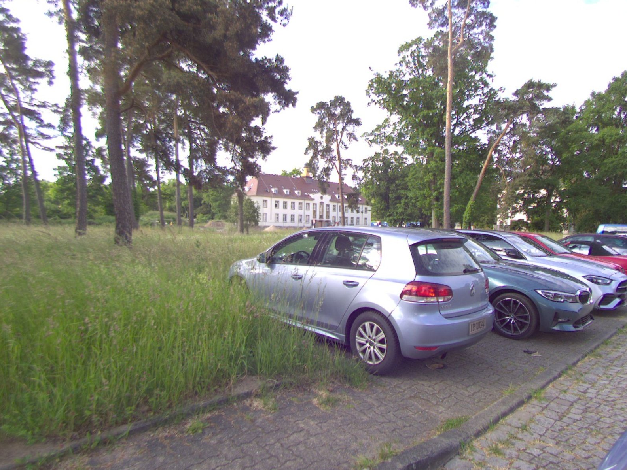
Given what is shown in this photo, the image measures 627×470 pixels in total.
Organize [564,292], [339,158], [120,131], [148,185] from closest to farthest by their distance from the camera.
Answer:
[564,292] → [120,131] → [148,185] → [339,158]

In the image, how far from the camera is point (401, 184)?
7844 centimetres

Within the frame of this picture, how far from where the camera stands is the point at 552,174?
197 feet

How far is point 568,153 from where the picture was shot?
215 ft

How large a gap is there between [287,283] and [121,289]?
1909 millimetres

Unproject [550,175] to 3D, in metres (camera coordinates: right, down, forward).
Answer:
(32.73, -7.87, 52.91)

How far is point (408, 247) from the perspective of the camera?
13.1 feet

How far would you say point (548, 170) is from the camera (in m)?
57.1

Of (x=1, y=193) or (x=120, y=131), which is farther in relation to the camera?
(x=1, y=193)

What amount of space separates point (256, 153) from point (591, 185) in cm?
6276

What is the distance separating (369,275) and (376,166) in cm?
7697

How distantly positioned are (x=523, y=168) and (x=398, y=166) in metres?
30.7

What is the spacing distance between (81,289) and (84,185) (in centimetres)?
1954

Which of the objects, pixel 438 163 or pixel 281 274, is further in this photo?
pixel 438 163

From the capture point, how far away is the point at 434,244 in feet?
13.4

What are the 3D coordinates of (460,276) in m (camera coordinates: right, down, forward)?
(1.50, 0.41, 3.96)

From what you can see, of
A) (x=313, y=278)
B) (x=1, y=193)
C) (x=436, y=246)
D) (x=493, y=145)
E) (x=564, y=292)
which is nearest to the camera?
(x=436, y=246)

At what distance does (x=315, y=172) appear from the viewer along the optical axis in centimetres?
6103

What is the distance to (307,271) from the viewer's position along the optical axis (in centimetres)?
407

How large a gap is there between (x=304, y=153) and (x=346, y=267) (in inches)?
2274

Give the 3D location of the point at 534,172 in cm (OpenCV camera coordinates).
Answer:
(3300, -901, 5732)

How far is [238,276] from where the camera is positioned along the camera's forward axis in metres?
4.77

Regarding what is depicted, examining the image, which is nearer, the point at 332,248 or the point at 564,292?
the point at 332,248
